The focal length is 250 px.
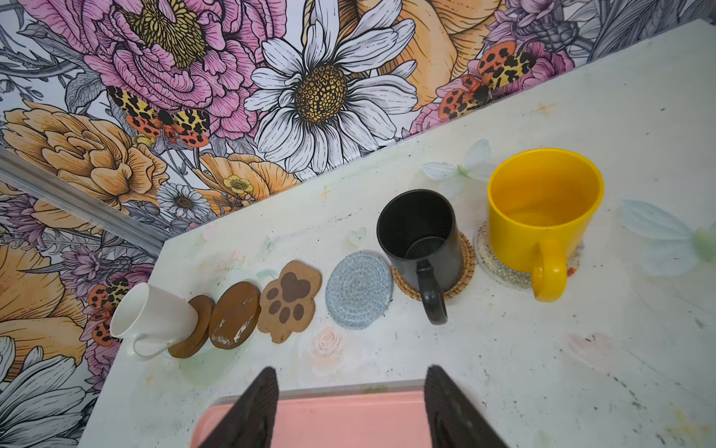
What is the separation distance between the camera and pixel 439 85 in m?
0.43

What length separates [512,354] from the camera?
25.5cm

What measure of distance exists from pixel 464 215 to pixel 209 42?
0.44m

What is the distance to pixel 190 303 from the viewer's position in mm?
503

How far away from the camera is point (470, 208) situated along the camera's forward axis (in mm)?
352

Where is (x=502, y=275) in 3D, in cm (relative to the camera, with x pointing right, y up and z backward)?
(17.4, -4.1, -28.8)

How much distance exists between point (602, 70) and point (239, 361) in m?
0.68

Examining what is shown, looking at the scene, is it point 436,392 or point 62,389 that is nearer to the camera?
point 436,392

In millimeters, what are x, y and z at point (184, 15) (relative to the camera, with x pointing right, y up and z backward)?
(-229, 286, -346)

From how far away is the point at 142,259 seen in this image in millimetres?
713

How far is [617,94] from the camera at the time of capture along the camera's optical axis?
337 millimetres

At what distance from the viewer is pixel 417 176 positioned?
420mm

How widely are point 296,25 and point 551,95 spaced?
0.39 m

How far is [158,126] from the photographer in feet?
1.55

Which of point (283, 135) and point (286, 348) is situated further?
point (283, 135)

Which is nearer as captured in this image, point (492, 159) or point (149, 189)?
point (492, 159)

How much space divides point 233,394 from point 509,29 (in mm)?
648

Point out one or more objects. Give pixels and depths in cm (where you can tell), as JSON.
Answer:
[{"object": "yellow cup", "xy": [542, 217]}, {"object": "rattan coaster", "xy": [463, 279], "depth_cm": 30.4}, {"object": "black cup", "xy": [418, 240], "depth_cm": 34.0}]
